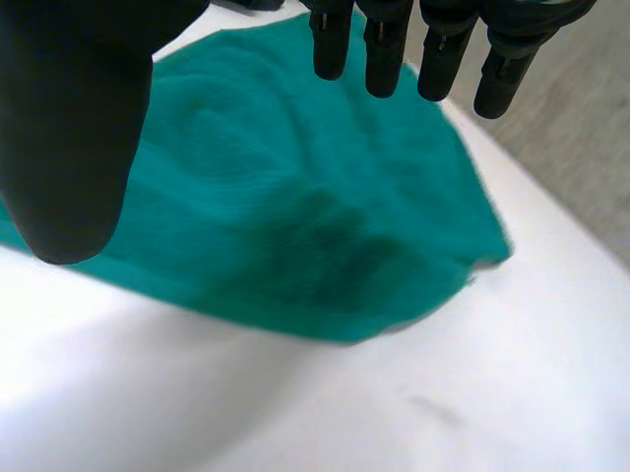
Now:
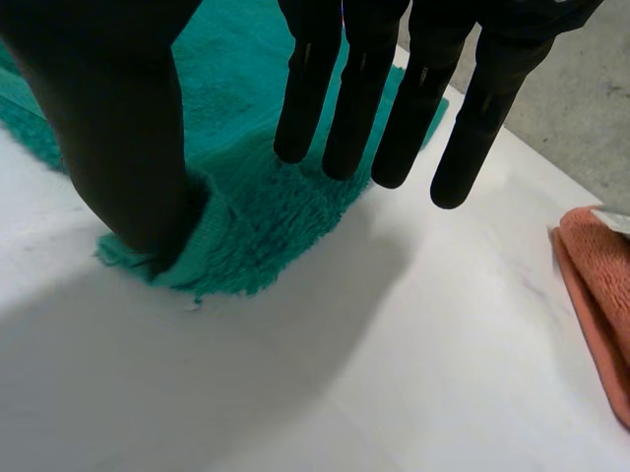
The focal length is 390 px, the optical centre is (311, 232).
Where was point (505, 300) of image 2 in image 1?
out of view
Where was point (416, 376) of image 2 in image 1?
out of view
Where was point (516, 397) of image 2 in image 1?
out of view
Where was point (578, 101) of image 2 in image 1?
out of view
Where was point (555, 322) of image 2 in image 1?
out of view
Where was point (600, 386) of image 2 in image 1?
out of view
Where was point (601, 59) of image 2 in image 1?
out of view
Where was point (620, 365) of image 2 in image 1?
out of view
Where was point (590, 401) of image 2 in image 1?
out of view
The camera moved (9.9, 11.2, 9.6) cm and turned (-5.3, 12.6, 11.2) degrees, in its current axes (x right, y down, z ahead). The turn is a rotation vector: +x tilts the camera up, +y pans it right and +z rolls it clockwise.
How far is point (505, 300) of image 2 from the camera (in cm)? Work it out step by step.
Same point in image 1: out of view, so can't triangulate
Estimated depth ≈ 19.8 cm
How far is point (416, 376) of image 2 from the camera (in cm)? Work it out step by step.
Same point in image 1: out of view, so can't triangulate
Estimated depth ≈ 13.6 cm
